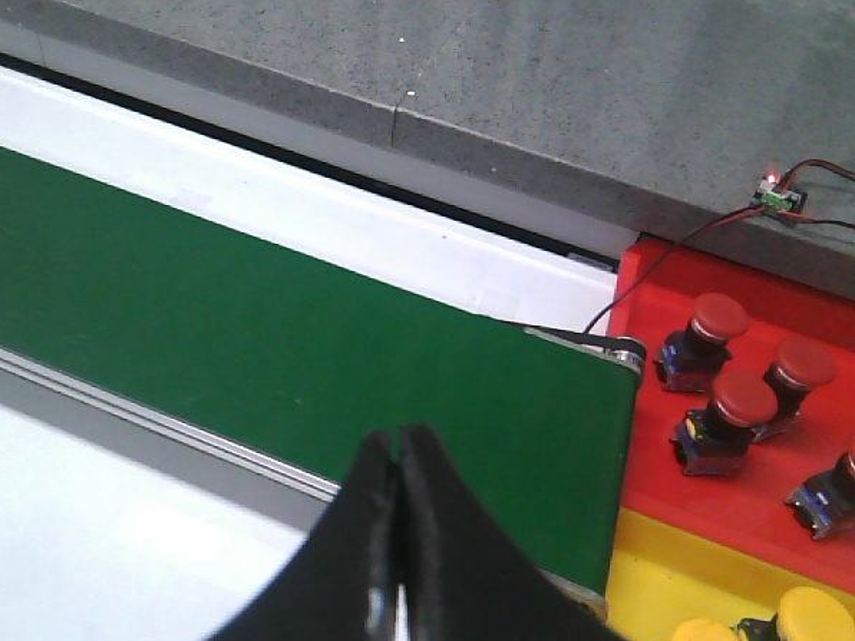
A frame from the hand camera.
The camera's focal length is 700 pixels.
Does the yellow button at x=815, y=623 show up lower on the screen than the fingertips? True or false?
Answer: true
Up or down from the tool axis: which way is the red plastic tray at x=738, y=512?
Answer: down
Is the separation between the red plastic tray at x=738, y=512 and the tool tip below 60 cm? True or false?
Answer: true
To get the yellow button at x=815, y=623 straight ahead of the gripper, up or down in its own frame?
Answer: down
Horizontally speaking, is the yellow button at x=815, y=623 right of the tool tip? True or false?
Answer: true
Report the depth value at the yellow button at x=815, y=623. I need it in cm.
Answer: 34.5 cm
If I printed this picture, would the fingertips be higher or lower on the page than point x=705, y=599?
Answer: higher
